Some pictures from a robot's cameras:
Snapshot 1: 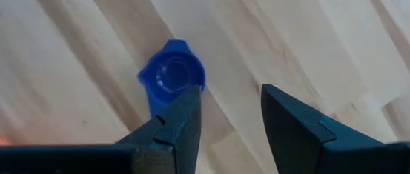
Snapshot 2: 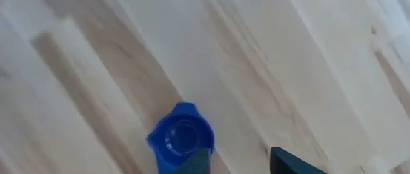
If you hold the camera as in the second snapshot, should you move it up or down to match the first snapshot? down
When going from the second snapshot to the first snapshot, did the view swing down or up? down
